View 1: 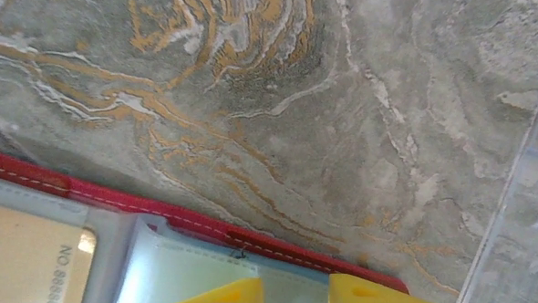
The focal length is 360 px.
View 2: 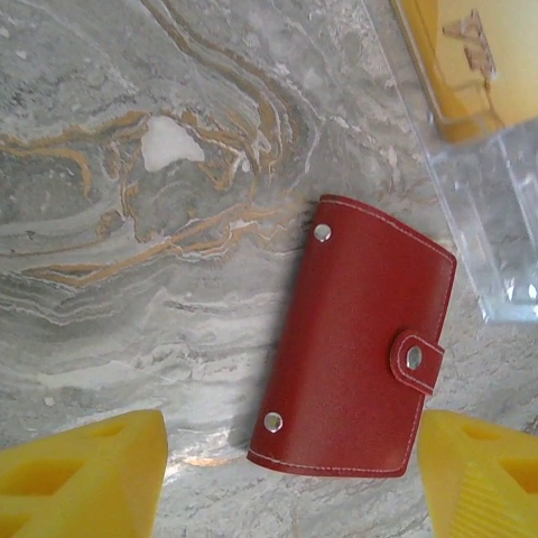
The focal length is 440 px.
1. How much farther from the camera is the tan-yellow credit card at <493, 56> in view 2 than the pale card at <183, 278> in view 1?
89 mm
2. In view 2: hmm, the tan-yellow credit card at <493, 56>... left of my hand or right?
right
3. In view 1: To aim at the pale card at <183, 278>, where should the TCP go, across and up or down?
31 mm to the left; 2 mm up
